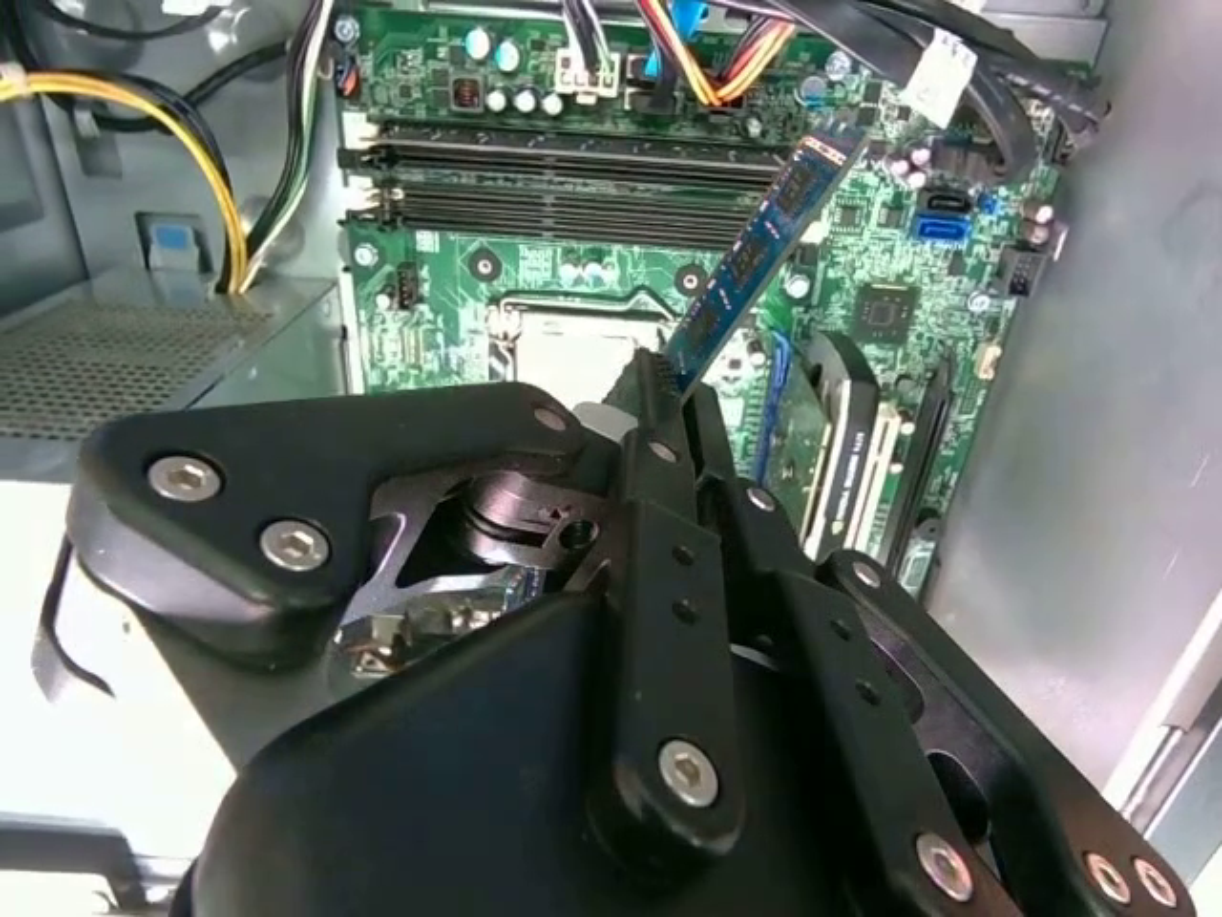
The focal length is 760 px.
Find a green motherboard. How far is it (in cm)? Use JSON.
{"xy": [541, 228], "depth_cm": 26.5}
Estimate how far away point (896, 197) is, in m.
0.258
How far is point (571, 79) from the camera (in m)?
0.222
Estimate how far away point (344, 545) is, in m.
0.077
